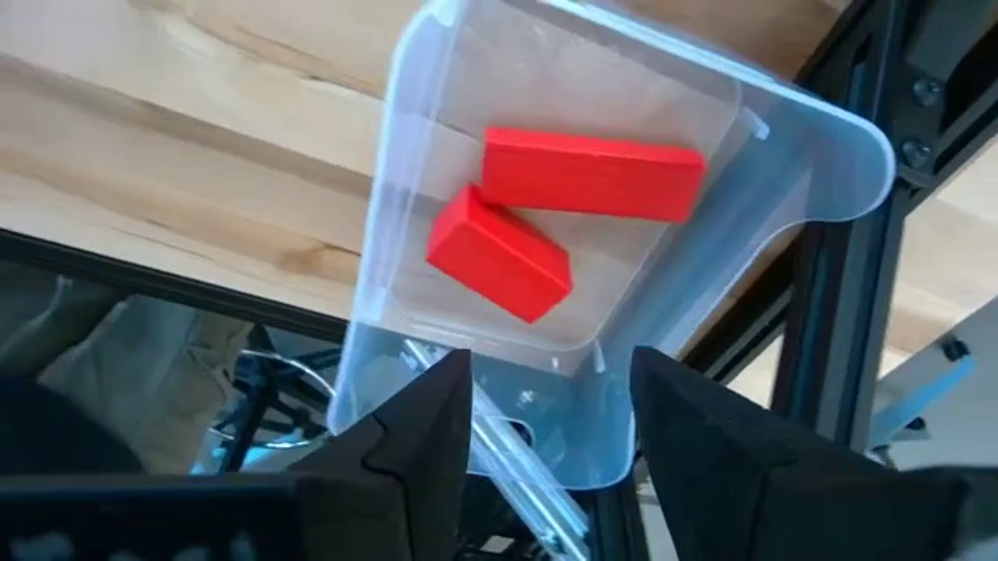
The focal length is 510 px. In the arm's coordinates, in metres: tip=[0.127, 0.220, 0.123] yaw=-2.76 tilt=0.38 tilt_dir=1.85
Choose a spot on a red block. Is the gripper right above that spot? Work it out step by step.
Red block: pixel (487, 248)
Spot straight below the gripper: (546, 111)
Offset right in the image ≈ -0.022 m
Offset up in the image ≈ -0.045 m
Image right, in the arm's axes = (cos(yaw), sin(yaw)) = (cos(-2.76), sin(-2.76)) = (-0.928, -0.372)
Image up, in the arm's axes = (-sin(yaw), cos(yaw)) = (0.372, -0.928)
Move = offset right × image right + offset up × image up = -0.022 × (-0.928, -0.372) + (-0.045) × (0.372, -0.928) = (0.004, 0.050) m
New position = tip + move = (0.127, 0.220) + (0.004, 0.050) = (0.131, 0.270) m
Length of the move = √(0.004² + 0.050²) = 0.050 m
Lined up (within 0.02 m)? 0.050 ≥ 0.02, so no
